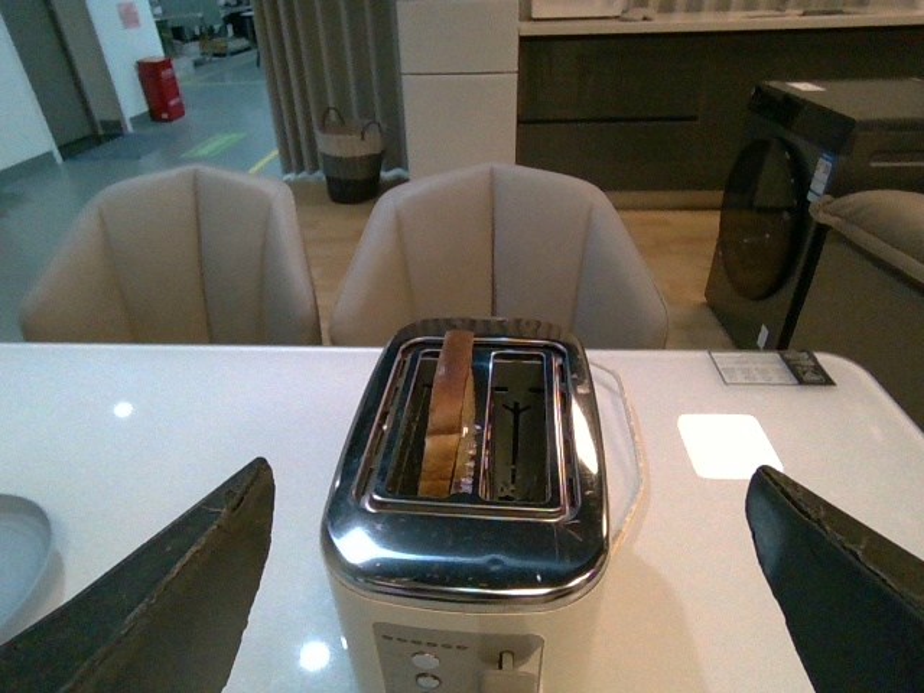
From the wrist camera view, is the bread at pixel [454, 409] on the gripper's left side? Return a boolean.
true
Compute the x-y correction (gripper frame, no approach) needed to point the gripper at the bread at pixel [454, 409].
You'd move 1.3 cm to the left and 12.7 cm down.
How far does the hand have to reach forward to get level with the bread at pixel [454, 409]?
Looks like 19.9 cm.
